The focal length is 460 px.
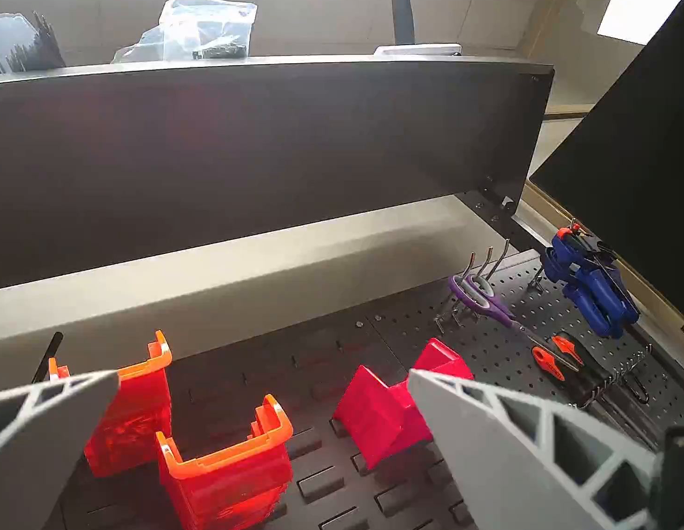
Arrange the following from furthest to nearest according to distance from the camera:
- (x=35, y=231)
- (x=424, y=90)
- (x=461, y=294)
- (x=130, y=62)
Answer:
(x=424, y=90)
(x=461, y=294)
(x=35, y=231)
(x=130, y=62)

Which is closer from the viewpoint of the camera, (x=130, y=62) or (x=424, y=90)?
(x=130, y=62)

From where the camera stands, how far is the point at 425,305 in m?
0.75

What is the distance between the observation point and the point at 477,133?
0.87m

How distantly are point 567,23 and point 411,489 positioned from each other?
8.294ft

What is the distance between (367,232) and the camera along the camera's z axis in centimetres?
103.0

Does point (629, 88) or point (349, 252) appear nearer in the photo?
point (629, 88)

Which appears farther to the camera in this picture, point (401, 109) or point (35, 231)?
point (401, 109)

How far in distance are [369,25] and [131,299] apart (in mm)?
1769

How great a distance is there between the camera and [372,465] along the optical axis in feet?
1.68

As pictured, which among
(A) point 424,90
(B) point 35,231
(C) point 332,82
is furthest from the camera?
(A) point 424,90

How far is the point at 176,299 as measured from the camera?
75.8cm

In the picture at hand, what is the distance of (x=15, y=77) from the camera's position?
1.235 feet

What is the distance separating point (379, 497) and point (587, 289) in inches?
18.84

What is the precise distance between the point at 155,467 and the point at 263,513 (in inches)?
5.20

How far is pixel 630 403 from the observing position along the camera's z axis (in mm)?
696

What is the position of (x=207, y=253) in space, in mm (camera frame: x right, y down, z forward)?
(-256, -21, 858)

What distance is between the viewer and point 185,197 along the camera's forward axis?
59.2 centimetres

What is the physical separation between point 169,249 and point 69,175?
0.643 ft

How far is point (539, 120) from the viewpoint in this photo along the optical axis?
921 millimetres

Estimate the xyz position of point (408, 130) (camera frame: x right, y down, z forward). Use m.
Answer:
(0.114, -0.219, 0.754)

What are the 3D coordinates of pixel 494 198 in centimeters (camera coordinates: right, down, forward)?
(34.3, -14.6, 103.9)
